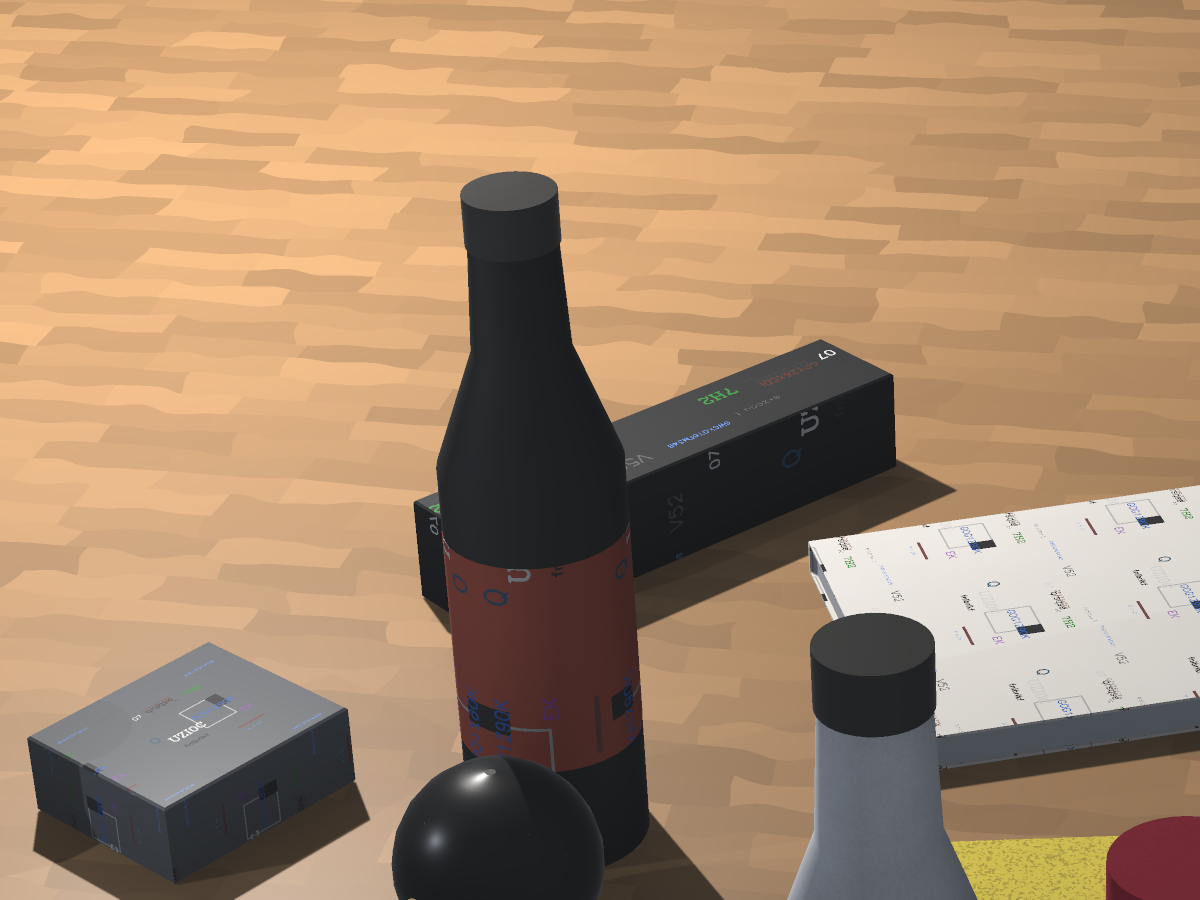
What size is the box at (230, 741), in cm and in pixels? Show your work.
True span ≈ 9.4 cm
Edge pixels: (71, 826), (319, 695)
Span in the image = sqrt((319 - 71)^2 + (826 - 695)^2) = 280 px
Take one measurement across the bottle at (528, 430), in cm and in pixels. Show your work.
True span ≈ 19.6 cm
Edge pixels: (509, 171), (553, 770)
Span in the image = sqrt((553 - 509)^2 + (770 - 171)^2) = 601 px
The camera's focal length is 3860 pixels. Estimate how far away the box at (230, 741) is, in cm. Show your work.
Distance from the camera = focal length * true span / span in the image = 3860 * 9.4 / 280 = 129.6 cm
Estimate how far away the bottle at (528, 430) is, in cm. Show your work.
Distance from the camera = focal length * true span / span in the image = 3860 * 19.6 / 601 = 125.9 cm
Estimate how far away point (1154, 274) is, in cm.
163.8
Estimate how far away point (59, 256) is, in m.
1.726
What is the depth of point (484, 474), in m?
1.201
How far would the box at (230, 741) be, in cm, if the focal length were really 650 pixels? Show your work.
Distance from the camera = focal length * true span / span in the image = 650 * 9.4 / 280 = 21.8 cm
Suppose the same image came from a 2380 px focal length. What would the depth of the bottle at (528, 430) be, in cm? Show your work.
Distance from the camera = focal length * true span / span in the image = 2380 * 19.6 / 601 = 77.6 cm
